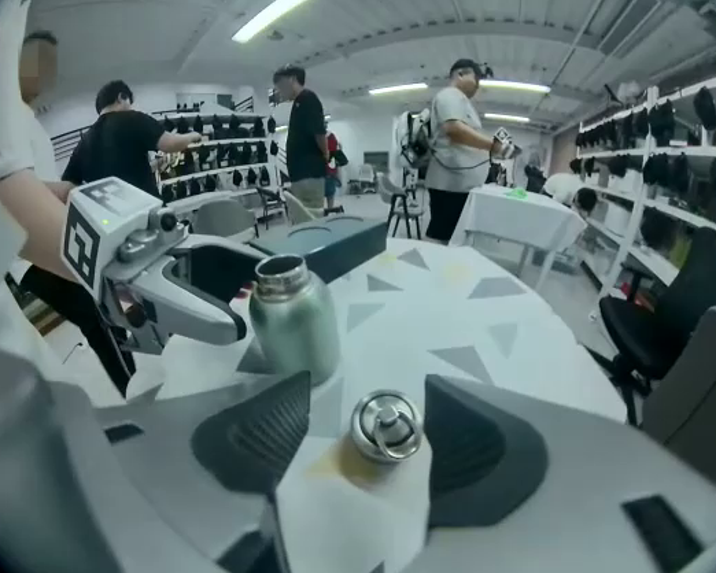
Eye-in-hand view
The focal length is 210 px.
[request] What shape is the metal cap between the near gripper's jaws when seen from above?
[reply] It is round, with a loop handle on top.
[request] Camera distance of the spot @ 290,320, in meters?
[reply] 0.154 metres
[request] What's the camera's distance to the surface at 264,140, in meters?
[reply] 2.777 metres
[request] Depth estimate for the lid @ 384,429, please. (Unit: meters)
[reply] 0.125 metres
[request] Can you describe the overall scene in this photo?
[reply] Grippers are working at a patterned table in a large, bright indoor room, with an uncapped bottle and its metal cap close to the camera. Several people stand around the room, and one in a light shirt is at another table covered with a white cloth. Shelves full of dark items line the walls, and there are chairs around the room.
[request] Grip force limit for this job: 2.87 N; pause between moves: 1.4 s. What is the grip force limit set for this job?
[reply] 2.87 N
[request] Work out how far the lid @ 384,429 is from the spot @ 290,320. (Unit: meters)
[reply] 0.104 metres
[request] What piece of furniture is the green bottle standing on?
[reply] a white table with a triangle pattern
